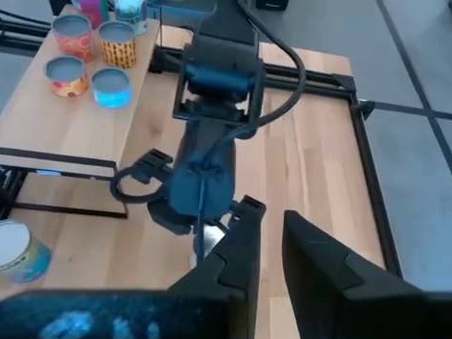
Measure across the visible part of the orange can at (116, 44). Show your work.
Physical size ≈ 5.7 cm
Endpoints: (101, 45), (135, 44)
Apparent size = √((135 − 101)² + (45 − 44)²) = 34 px
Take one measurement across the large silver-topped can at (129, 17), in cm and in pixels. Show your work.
Physical size ≈ 5.9 cm
Endpoints: (116, 17), (147, 17)
Apparent size = 147 − 116 = 31 px
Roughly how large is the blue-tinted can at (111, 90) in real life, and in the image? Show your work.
Physical size ≈ 6.9 cm
Endpoints: (108, 68), (114, 107)
Apparent size = √((114 − 108)² + (107 − 68)²) = 39 px
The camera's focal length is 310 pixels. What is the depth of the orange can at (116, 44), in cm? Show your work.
Distance from the camera = focal length × physical size / apparent size = 310 × 5.7 / 34 = 52.0 cm
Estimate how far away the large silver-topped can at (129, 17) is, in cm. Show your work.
Distance from the camera = focal length × physical size / apparent size = 310 × 5.9 / 31 = 59.0 cm
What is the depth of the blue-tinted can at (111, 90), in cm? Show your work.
Distance from the camera = focal length × physical size / apparent size = 310 × 6.9 / 39 = 54.8 cm
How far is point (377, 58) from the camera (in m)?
2.529
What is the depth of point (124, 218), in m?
0.583
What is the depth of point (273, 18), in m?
2.565
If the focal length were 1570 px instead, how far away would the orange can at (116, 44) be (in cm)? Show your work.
Distance from the camera = focal length × physical size / apparent size = 1570 × 5.7 / 34 = 263.2 cm
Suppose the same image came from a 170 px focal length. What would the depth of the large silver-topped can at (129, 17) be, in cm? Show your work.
Distance from the camera = focal length × physical size / apparent size = 170 × 5.9 / 31 = 32.4 cm
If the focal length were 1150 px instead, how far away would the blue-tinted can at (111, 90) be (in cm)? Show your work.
Distance from the camera = focal length × physical size / apparent size = 1150 × 6.9 / 39 = 203.5 cm
